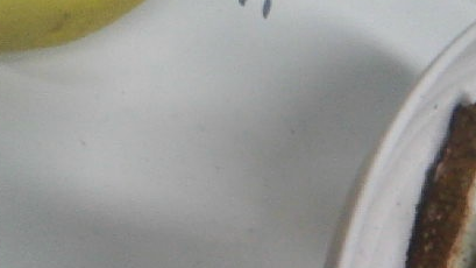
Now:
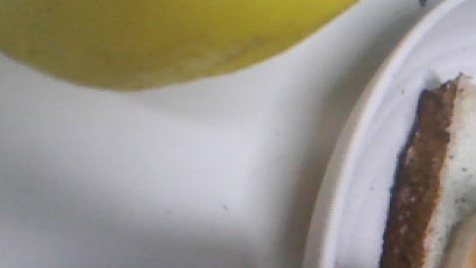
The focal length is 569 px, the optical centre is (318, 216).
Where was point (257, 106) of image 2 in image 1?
[104, 76]
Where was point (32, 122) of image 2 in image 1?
out of view
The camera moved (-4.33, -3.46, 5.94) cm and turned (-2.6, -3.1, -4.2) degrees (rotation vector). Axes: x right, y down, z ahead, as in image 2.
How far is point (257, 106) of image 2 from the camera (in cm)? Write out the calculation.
Same point in image 1: (104, 76)
Lens distortion: small
Corrected for the turn = (104, 76) rotated by (2.6, 3.1, 4.2) degrees = (148, 37)
Parallax in x = 148 - 257 = -109 px
Pixels from centre = 148 - 318 = -170 px
Depth = (focal length * move right - pixels from centre * move ahead) / parallax = (569 * (-4.33) - (-170) * 5.94) / (-109) = (-2463.77 - (-1009.8)) / (-109) = -1453.97 / (-109) = 13.3 cm
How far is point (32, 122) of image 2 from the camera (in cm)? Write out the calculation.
Same point in image 1: out of view, so can't triangulate
Depth ≈ 10.5 cm
